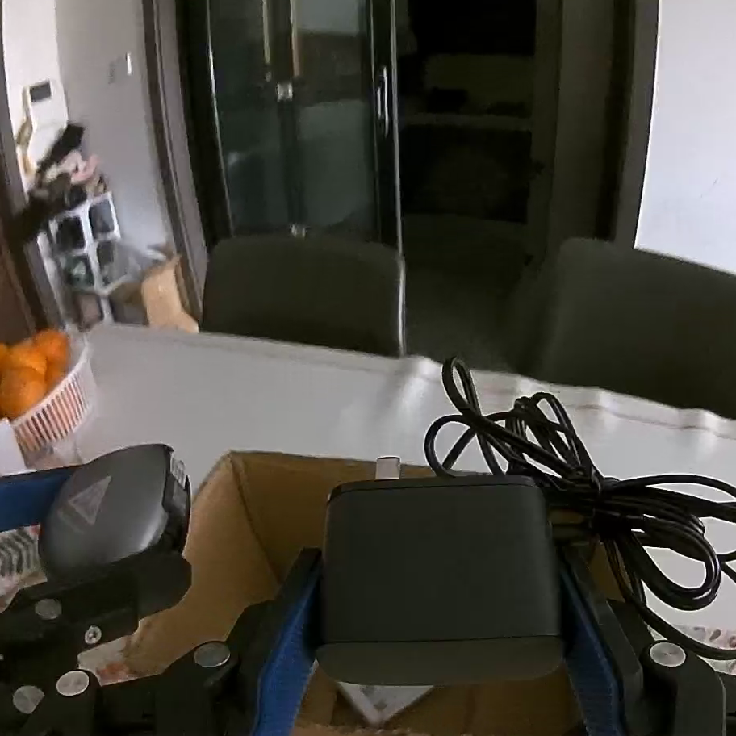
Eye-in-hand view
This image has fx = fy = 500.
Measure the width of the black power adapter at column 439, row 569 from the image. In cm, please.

5.1 centimetres

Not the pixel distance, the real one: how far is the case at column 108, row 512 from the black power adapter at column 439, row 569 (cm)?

9.9 centimetres

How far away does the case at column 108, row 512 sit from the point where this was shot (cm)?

12.1 centimetres

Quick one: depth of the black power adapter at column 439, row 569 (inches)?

4.1 inches

